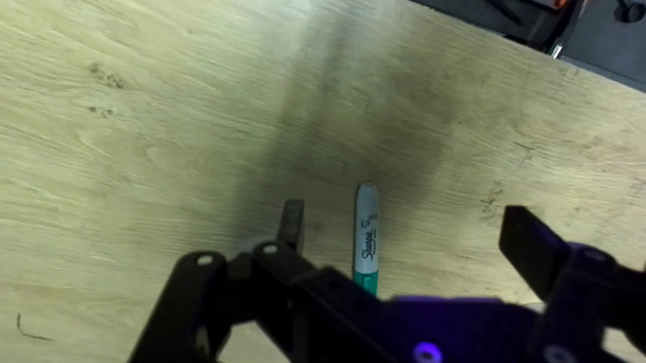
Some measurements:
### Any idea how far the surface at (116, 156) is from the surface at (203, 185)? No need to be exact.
It's about 3 inches.

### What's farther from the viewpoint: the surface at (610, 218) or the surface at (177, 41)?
It would be the surface at (610, 218).

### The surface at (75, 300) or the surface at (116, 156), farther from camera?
The surface at (75, 300).

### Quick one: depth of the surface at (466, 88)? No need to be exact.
Roughly 12 inches.

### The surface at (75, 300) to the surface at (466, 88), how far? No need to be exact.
Approximately 16 inches.

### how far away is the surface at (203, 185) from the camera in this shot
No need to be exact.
Somewhere near 12 inches.

